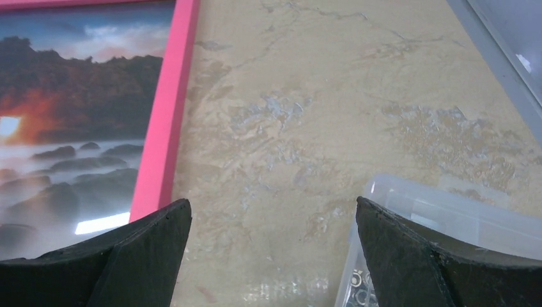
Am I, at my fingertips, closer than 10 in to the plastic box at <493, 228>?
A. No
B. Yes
B. Yes

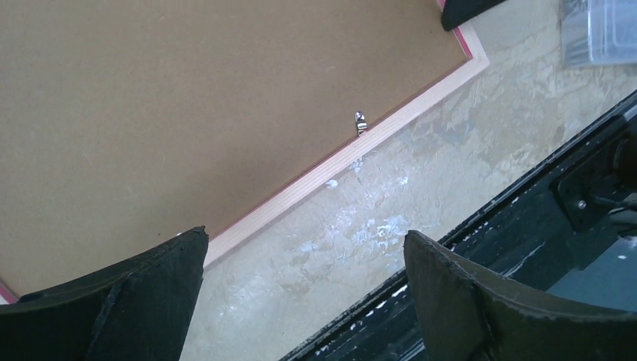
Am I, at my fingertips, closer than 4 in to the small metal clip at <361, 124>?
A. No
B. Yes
A. No

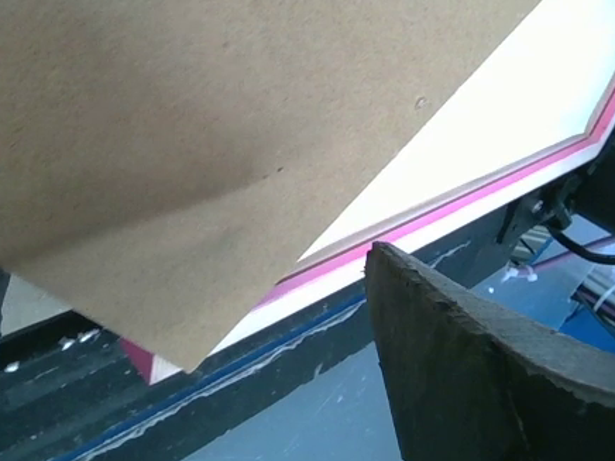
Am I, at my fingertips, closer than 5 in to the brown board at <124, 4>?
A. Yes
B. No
A. Yes

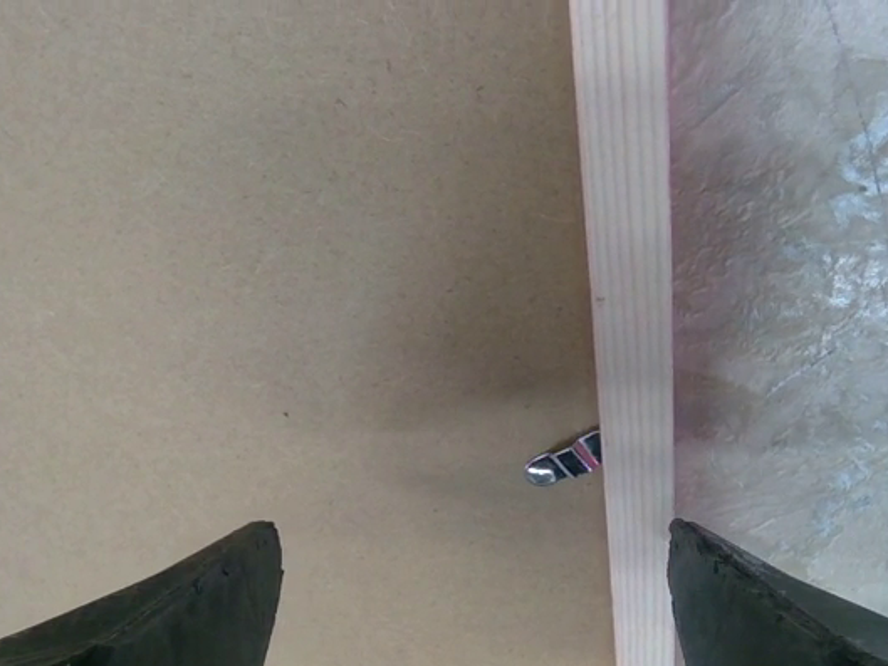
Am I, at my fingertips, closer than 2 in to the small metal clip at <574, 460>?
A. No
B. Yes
B. Yes

